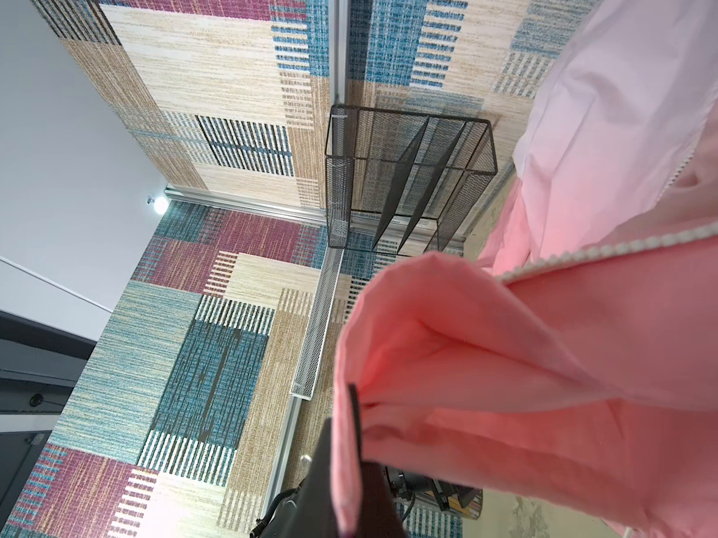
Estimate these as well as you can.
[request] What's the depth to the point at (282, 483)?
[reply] 661 millimeters
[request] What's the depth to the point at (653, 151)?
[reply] 303 millimeters
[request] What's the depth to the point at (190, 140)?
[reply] 750 millimeters
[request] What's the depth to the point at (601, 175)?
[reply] 346 millimeters
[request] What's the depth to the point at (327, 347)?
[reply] 801 millimeters
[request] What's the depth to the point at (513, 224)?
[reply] 531 millimeters
